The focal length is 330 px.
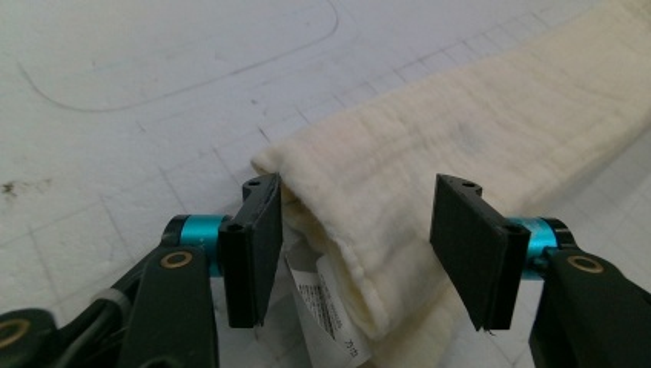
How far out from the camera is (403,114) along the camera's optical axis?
0.419 ft

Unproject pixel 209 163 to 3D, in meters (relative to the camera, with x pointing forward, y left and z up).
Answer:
(0.121, 0.042, 0.008)

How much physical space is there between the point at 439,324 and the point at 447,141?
6.9 cm

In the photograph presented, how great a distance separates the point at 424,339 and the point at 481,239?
0.032 meters

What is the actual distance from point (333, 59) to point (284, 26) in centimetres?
3.1

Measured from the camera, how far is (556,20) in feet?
0.754

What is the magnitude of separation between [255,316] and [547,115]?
5.65 inches

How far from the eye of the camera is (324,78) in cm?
15.5

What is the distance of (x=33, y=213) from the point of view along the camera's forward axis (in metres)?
0.101

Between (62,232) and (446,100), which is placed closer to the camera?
(62,232)

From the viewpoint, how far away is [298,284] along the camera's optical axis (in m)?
0.083

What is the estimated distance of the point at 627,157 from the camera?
0.560 ft

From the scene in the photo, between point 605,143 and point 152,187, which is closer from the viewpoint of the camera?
point 152,187

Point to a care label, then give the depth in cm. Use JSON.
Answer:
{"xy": [326, 305], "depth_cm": 8.0}

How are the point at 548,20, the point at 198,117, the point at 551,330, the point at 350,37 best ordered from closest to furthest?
the point at 551,330
the point at 198,117
the point at 350,37
the point at 548,20

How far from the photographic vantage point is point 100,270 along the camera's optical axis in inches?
3.82

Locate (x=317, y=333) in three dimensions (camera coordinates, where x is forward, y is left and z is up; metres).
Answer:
(0.079, 0.002, -0.036)

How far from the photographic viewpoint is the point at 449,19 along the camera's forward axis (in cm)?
20.3
